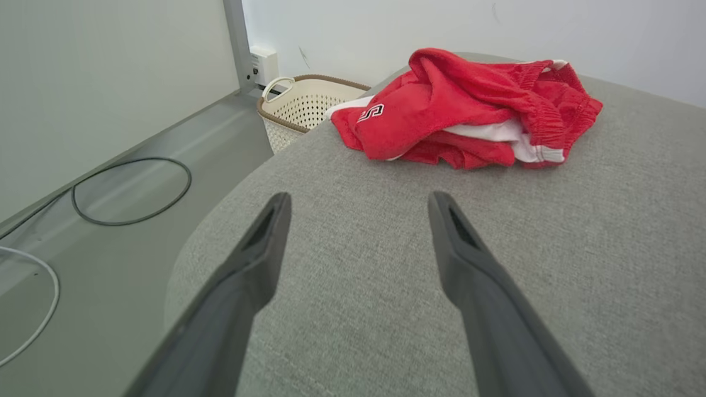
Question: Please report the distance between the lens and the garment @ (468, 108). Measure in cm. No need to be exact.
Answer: 22 centimeters

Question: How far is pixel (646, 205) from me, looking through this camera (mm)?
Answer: 223 millimeters

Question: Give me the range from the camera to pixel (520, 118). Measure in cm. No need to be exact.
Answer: 23 centimeters

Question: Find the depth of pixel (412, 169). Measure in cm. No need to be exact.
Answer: 26 centimeters

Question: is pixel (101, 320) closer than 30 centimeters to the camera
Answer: no

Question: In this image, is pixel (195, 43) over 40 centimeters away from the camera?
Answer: yes

